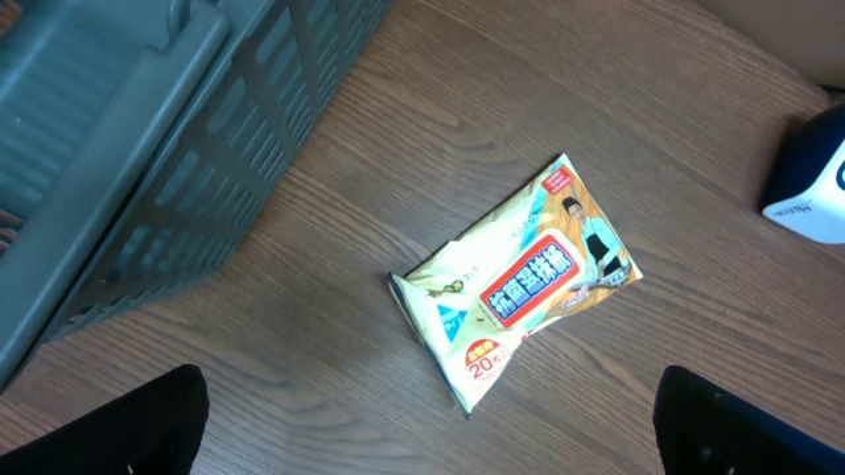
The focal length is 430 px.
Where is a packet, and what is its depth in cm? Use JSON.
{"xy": [538, 263], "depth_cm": 36.7}
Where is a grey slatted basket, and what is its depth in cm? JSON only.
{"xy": [139, 203], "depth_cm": 15.1}
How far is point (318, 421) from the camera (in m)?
0.372
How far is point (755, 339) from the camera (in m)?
0.428
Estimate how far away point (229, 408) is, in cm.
36.5
